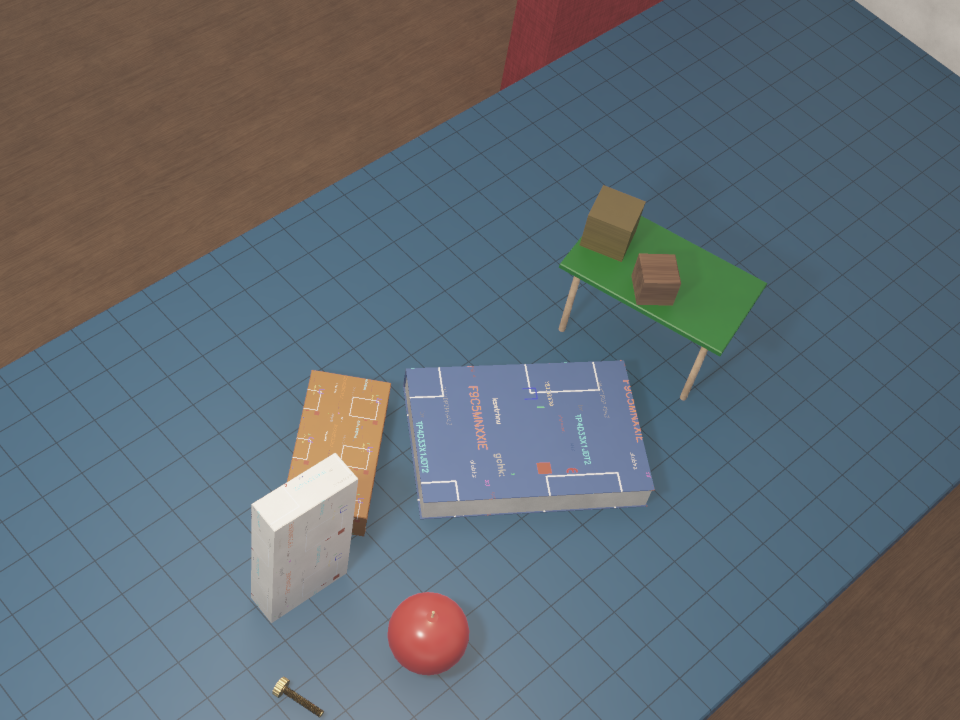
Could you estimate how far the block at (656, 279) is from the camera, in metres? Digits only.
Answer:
1.50
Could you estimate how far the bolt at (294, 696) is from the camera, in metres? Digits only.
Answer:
1.33
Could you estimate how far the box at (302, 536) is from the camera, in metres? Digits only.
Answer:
1.28
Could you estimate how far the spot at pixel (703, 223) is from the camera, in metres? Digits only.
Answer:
1.77
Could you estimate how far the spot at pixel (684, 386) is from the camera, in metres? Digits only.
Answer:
1.59
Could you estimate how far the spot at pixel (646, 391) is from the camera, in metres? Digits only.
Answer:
1.60
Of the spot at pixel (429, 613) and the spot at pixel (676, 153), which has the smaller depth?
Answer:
spot at pixel (429, 613)
